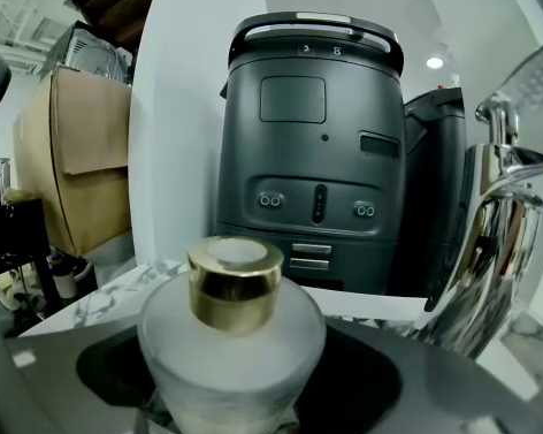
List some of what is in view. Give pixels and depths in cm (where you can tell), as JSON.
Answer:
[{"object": "chrome faucet", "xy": [494, 253]}, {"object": "frosted round bottle", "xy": [232, 362], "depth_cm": 5.5}, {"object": "gold cap", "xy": [235, 283], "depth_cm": 6.2}]

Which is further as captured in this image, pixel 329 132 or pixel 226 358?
pixel 329 132

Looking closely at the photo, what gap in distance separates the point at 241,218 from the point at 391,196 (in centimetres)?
39.2

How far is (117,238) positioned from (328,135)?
637mm

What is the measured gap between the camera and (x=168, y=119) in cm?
40.7

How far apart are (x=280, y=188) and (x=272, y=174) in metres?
0.038

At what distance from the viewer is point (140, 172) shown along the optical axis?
1.227 feet

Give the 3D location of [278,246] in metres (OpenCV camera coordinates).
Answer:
(0.020, 0.074, 0.439)

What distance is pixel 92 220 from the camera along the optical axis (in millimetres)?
306

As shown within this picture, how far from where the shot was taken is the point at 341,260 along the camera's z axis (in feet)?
1.441

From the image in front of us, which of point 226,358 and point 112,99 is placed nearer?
point 226,358

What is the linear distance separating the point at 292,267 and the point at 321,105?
39.9 cm

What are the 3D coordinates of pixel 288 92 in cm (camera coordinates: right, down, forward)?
(5.0, -29.7, 38.6)

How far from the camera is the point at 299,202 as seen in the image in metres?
0.427

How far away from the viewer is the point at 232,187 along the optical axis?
0.464 m

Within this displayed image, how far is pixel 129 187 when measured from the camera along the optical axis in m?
0.385

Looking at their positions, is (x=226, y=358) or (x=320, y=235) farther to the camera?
(x=320, y=235)

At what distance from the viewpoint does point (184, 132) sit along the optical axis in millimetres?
494
